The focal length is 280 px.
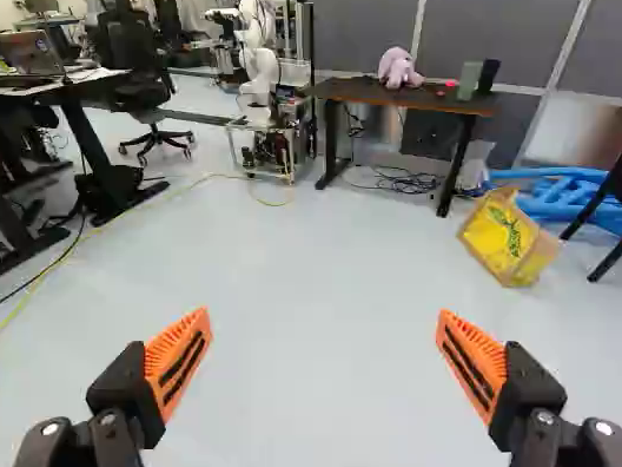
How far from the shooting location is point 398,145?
2268 millimetres

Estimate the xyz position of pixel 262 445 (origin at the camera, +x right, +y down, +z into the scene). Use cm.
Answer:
(-14.9, 64.2, 80.3)

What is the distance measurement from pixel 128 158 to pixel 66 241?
1156 millimetres

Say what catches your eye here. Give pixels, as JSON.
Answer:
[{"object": "office chair", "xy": [137, 80]}]

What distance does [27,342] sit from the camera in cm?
111.7

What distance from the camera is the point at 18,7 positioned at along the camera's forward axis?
449.0cm

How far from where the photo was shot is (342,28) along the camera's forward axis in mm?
1979

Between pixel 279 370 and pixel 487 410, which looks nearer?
pixel 487 410

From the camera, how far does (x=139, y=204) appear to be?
6.434ft

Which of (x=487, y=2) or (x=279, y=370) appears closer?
(x=279, y=370)

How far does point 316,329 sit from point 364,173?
1509 millimetres

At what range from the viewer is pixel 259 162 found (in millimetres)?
2242

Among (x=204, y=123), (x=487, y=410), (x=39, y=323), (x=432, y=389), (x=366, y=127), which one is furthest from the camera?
(x=204, y=123)

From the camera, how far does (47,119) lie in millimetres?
1418

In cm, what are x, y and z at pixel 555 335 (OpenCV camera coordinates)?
(99.7, 41.4, 105.9)

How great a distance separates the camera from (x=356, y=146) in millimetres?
2405

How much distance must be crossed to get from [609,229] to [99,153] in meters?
2.94

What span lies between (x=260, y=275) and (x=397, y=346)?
71.8 cm
